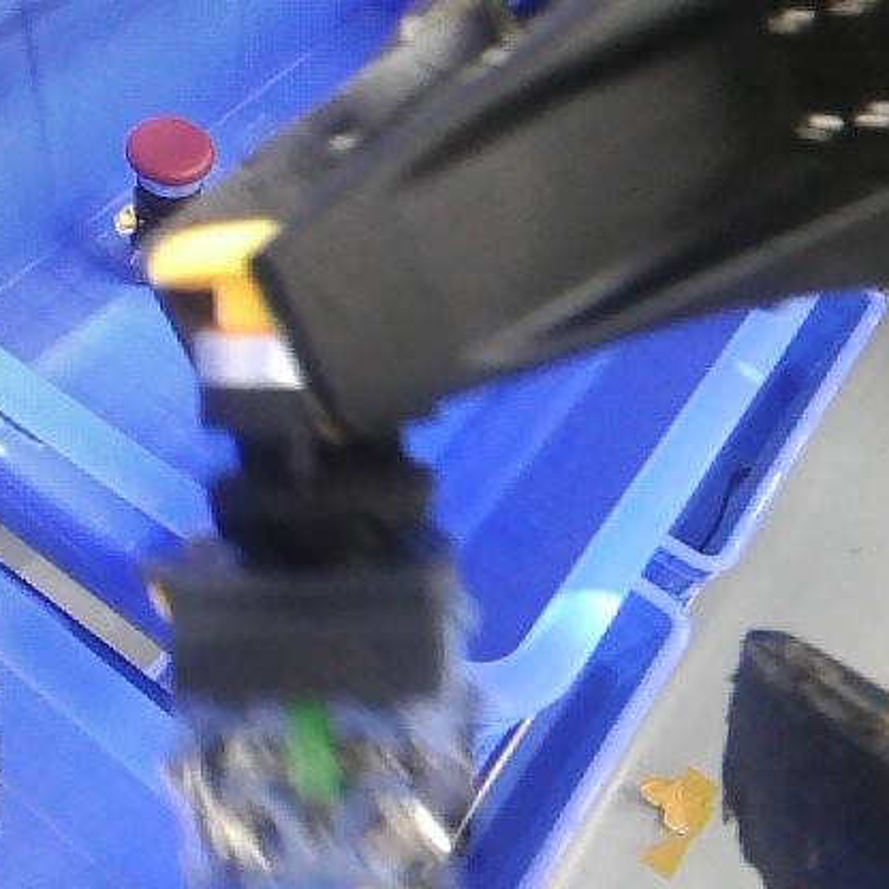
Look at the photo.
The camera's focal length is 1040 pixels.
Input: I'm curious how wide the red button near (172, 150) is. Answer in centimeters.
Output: 3.7 centimeters
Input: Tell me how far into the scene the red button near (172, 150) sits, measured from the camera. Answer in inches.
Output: 17.9 inches
